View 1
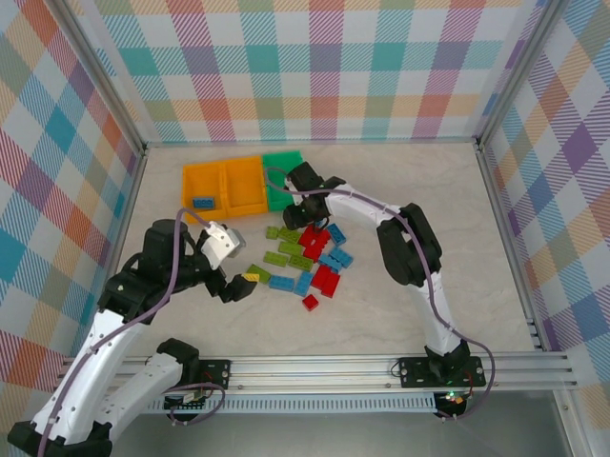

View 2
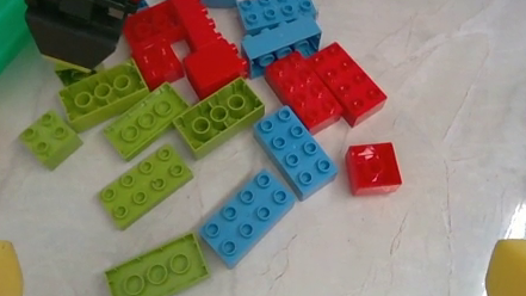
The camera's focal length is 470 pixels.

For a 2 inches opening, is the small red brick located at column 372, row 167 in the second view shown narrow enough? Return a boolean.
True
